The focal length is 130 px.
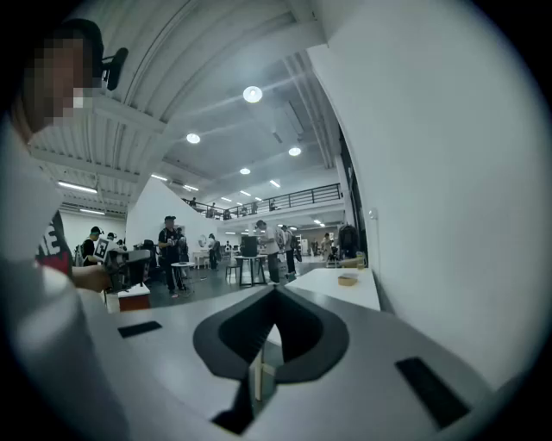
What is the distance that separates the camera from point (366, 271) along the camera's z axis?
1.01 meters

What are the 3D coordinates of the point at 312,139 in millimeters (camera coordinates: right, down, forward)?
(1610, -3735, 5291)

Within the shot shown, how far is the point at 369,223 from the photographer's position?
1135 millimetres

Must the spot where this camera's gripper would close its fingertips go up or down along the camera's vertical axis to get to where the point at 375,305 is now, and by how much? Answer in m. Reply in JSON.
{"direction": "down", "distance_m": 0.340}

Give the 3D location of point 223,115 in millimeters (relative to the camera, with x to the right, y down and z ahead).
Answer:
(-2059, -4015, 3980)

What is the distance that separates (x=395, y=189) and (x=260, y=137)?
6060 mm

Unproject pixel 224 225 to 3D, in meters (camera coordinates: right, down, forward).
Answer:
(-3.341, 0.313, 7.867)

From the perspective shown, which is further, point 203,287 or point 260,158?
point 260,158

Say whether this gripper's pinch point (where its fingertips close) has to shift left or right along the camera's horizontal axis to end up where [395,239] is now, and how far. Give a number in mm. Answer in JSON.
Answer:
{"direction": "right", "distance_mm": 673}

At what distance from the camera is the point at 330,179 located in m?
6.45

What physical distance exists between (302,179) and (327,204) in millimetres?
2253

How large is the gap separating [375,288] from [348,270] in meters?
0.59

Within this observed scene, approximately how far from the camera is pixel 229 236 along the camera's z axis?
26.509ft

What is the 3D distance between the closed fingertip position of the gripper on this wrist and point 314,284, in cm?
95.8

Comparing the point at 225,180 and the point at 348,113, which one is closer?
the point at 348,113

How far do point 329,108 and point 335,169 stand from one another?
388.8 cm

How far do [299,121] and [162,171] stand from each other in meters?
9.02

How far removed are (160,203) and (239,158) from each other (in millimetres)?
4462

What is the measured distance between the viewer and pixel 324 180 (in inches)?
259.67

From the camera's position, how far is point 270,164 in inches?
279.34

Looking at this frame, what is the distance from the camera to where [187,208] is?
17.895ft

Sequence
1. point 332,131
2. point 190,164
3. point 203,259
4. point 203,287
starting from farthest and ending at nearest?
point 190,164, point 203,259, point 332,131, point 203,287

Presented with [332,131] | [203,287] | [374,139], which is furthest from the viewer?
[332,131]

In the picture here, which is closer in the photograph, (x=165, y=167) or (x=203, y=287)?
(x=203, y=287)

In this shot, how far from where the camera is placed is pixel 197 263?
508.7 centimetres

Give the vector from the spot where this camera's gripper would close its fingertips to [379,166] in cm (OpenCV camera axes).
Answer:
(65.4, -39.6, 56.4)

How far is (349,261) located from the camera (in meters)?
1.40
